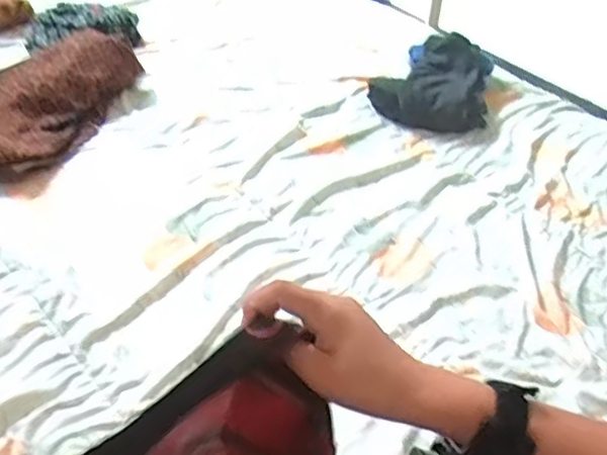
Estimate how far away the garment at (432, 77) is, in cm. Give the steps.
Endpoints: (368, 82), (486, 82)
Actual span: about 25.2 cm
Apparent span = 486 - 368 = 118 px
Focal length: about 610 px
Depth = focal length * actual span / apparent span = 610 * 25.2 / 118 = 130.3 cm
